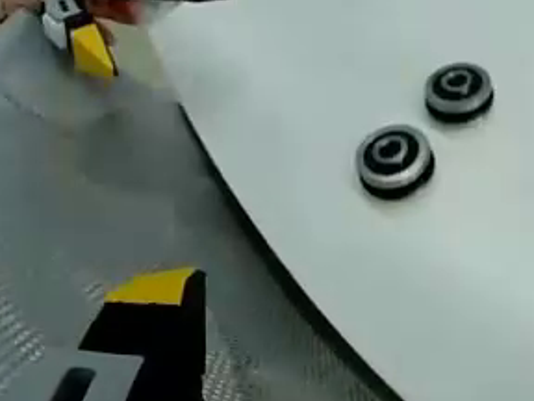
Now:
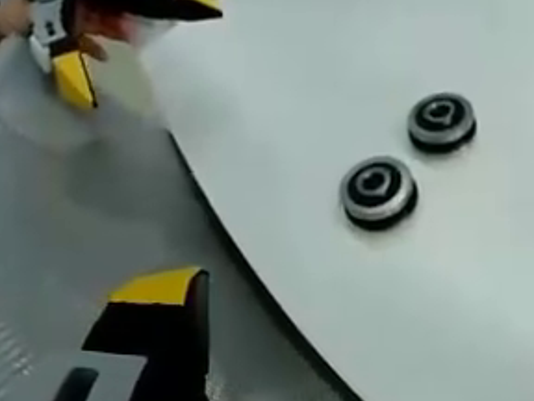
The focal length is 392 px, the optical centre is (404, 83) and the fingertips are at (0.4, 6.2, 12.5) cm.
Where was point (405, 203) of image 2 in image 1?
[421, 172]
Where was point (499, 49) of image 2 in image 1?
[514, 23]
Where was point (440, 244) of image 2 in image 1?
[454, 216]
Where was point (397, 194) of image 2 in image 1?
[414, 163]
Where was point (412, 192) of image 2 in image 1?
[429, 161]
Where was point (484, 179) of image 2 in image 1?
[499, 152]
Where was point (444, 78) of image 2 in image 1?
[458, 51]
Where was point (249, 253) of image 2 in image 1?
[260, 227]
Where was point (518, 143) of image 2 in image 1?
[531, 119]
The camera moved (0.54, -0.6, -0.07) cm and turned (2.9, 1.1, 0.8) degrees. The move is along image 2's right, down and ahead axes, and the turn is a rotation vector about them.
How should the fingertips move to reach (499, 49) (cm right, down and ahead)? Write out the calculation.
Match in image 1: (514, 23)
Lens distortion: small
With the camera's turn undone = (514, 23) rotated by (-2.9, -1.1, -0.8) degrees = (505, 42)
Disparity in y = 42 − 49 = -7 px, too small to triangulate
Estimated depth ≈ 31.6 cm
Right of the camera ≈ 7.9 cm
Down from the camera ≈ -2.8 cm
Offset = (right, down, depth) − fingertips = (7.9, -2.8, 31.6) − (0.4, 6.2, 12.5) = (7.5, -9.0, 19.1) cm
Between the fingers? no
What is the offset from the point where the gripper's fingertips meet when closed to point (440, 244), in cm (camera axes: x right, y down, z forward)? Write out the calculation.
Match in image 1: (454, 216)
Lens distortion: too large to triangulate
Estimated depth ≈ 19.2 cm
Right of the camera ≈ 1.9 cm
Down from the camera ≈ 8.4 cm
Offset = (right, down, depth) − fingertips = (1.9, 8.4, 19.2) − (0.4, 6.2, 12.5) = (1.5, 2.2, 6.7) cm
Between the fingers? no
